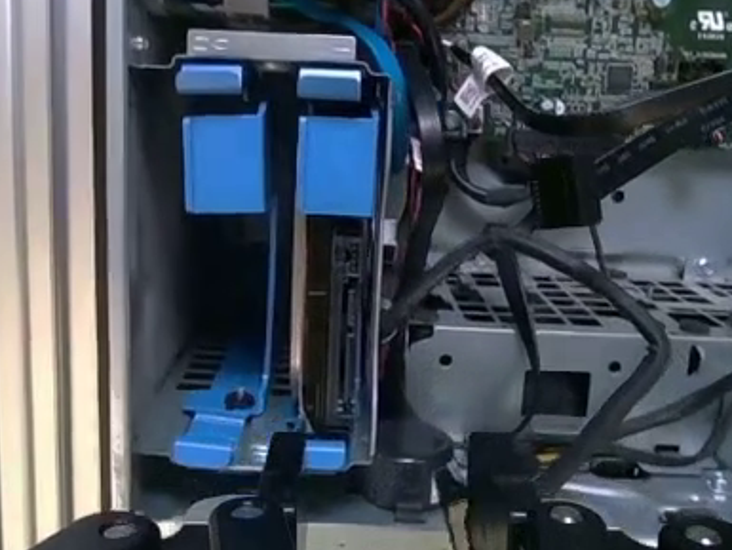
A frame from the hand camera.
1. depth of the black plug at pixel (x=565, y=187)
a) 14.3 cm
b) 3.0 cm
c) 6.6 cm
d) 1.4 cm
a) 14.3 cm
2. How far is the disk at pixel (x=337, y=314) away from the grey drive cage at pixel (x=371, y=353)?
1.7 cm
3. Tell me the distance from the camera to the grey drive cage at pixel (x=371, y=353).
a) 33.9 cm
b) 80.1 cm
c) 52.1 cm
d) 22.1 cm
d) 22.1 cm
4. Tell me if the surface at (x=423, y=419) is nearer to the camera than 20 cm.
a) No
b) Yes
a) No
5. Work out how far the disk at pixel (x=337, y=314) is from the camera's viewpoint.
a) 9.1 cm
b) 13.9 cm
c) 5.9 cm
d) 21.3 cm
d) 21.3 cm
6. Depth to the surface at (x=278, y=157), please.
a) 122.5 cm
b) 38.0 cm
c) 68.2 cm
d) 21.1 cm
d) 21.1 cm
